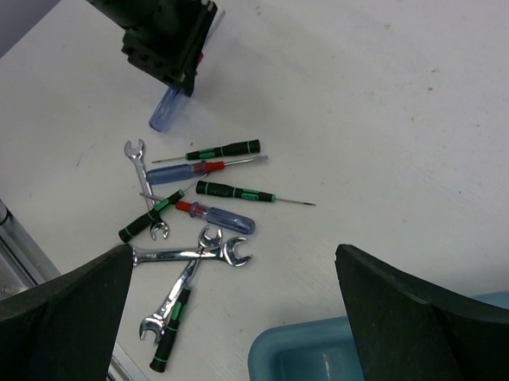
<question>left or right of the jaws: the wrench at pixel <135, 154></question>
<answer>left</answer>
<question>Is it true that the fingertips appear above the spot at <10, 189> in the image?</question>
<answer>no</answer>
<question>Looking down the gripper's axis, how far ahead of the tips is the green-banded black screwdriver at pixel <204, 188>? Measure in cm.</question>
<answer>21.0 cm</answer>
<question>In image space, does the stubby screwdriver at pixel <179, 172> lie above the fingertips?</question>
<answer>yes</answer>
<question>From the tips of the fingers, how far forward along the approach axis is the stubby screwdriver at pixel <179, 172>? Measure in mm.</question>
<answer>234 mm</answer>
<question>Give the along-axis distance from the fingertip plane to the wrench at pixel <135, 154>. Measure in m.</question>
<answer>0.275 m</answer>
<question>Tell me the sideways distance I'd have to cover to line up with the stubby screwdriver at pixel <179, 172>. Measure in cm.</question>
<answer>left 6.9 cm</answer>
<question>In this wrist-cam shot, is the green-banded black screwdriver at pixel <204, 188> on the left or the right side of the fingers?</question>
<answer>left</answer>
